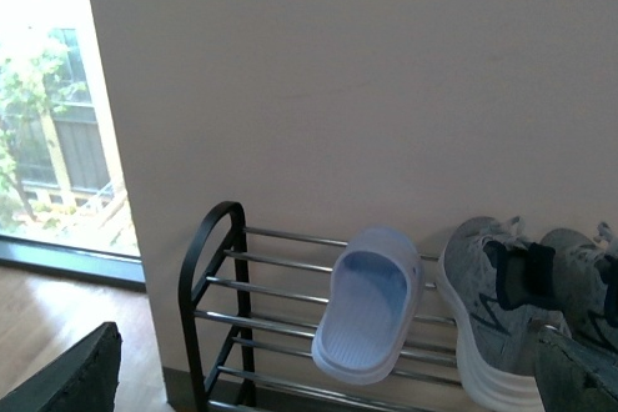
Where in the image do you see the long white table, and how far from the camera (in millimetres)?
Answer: I can't find the long white table in this picture.
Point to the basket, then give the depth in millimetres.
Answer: I can't spot any basket.
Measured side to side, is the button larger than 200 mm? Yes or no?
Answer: The camera can't see the button from here.
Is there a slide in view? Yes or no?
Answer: Yes
